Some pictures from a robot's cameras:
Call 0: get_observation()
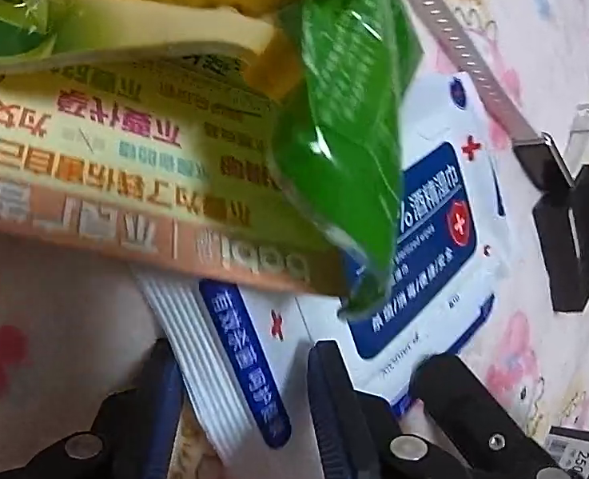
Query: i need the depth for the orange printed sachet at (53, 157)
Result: Its depth is about 7.7 cm.
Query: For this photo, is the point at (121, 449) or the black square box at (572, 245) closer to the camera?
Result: The point at (121, 449), by the look of it.
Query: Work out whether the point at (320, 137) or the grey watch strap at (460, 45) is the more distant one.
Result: The grey watch strap at (460, 45) sits farther back.
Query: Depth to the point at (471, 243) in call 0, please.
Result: Around 18.1 cm.
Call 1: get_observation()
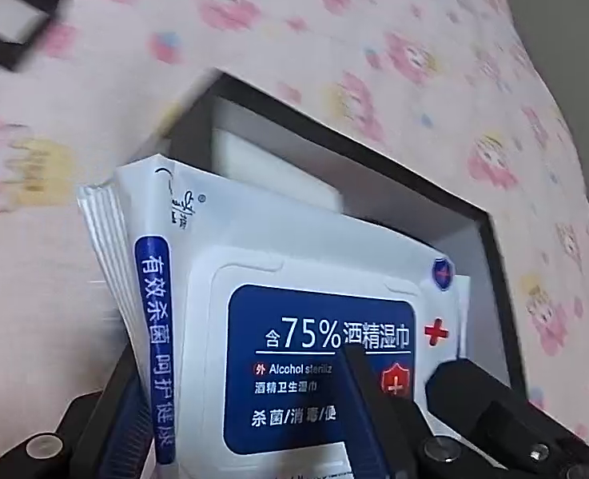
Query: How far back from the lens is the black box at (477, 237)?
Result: The camera is 43.2 cm from the black box at (477, 237).
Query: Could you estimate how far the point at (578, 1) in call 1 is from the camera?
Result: It's about 90.8 cm away.
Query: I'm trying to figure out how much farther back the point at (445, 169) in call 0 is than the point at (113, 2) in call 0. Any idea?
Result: About 9.8 cm further away.
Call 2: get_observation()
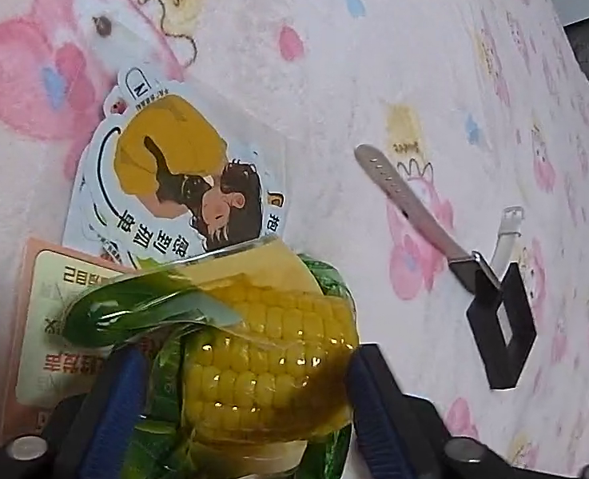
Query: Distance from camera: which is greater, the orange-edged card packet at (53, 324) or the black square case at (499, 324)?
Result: The black square case.
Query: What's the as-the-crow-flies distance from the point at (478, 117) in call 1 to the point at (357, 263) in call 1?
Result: It comes to 57.5 cm.
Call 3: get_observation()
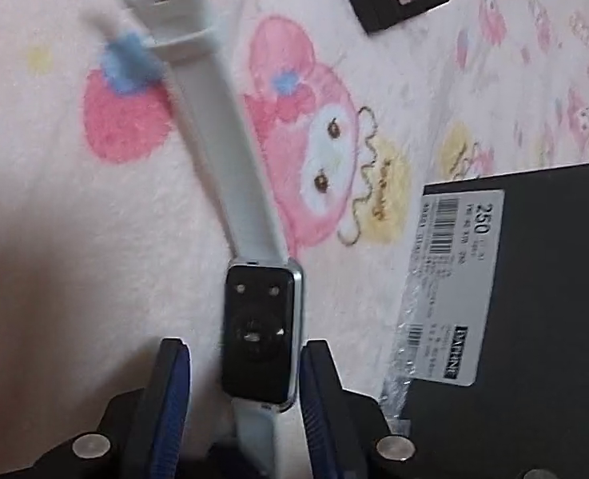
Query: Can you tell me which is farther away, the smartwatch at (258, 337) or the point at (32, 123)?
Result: The smartwatch at (258, 337) is the farther one.
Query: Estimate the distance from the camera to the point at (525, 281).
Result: Around 20.7 cm.
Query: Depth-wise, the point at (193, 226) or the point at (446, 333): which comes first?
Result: The point at (193, 226) is in front.
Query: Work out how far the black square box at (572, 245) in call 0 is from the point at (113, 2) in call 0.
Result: It comes to 27.3 cm.
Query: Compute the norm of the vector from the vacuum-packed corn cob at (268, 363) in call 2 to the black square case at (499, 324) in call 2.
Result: Roughly 24.9 cm in a straight line.
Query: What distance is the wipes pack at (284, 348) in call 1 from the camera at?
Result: It's about 12.4 cm away.
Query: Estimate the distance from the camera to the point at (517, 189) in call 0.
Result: I'd estimate 24.3 cm.
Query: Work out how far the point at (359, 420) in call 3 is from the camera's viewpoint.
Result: Estimated at 9.2 cm.
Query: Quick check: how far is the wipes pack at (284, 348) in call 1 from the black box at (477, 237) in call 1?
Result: ~35.3 cm
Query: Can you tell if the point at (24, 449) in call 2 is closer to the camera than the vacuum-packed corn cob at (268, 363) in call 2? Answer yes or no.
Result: Yes
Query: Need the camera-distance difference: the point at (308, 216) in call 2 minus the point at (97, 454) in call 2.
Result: Looks like 11.9 cm.
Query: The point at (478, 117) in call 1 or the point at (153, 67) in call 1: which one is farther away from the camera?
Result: It's the point at (478, 117) in call 1.
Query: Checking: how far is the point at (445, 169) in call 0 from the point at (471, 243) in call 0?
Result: Close to 3.1 cm.
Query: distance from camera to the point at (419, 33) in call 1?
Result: Roughly 65.2 cm.
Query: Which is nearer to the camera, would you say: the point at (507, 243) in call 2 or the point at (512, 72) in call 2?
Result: The point at (507, 243) in call 2 is closer.
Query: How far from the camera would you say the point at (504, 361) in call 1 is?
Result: Looks like 38.2 cm.
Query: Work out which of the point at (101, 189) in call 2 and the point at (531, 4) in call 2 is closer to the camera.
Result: The point at (101, 189) in call 2 is nearer the lens.
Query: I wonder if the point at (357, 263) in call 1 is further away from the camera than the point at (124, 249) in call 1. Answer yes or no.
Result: Yes
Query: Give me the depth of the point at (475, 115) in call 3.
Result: Maybe 32.5 cm.
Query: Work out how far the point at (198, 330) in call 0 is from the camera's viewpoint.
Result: The point at (198, 330) in call 0 sits about 11.2 cm away.
